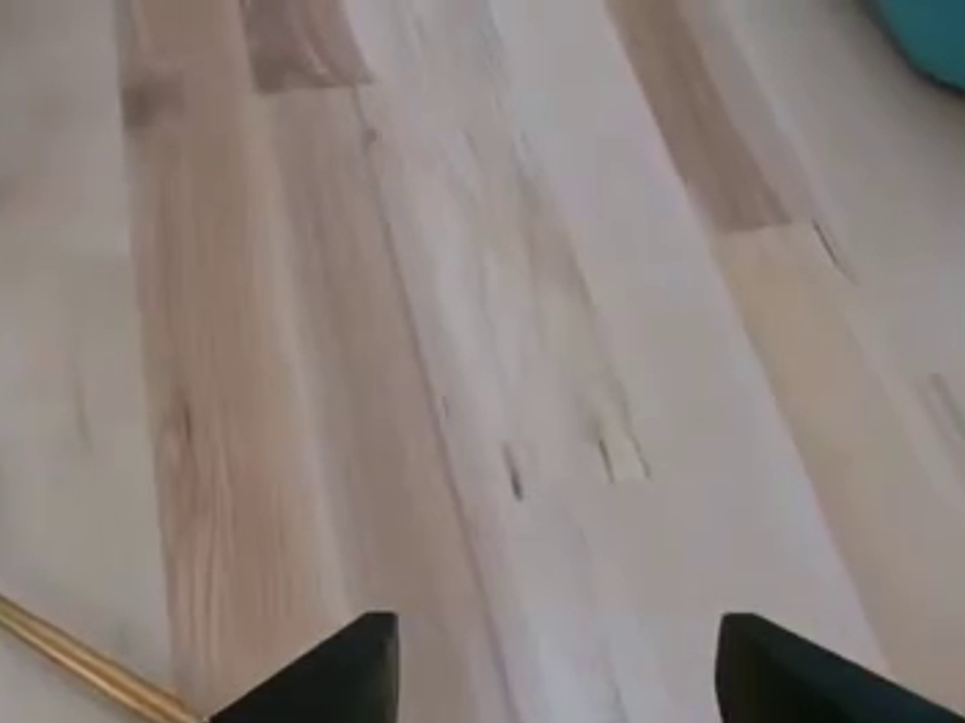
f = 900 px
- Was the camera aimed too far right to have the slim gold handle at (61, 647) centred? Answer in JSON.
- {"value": "yes"}
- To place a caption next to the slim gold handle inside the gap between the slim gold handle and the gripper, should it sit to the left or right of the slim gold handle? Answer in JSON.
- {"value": "right"}
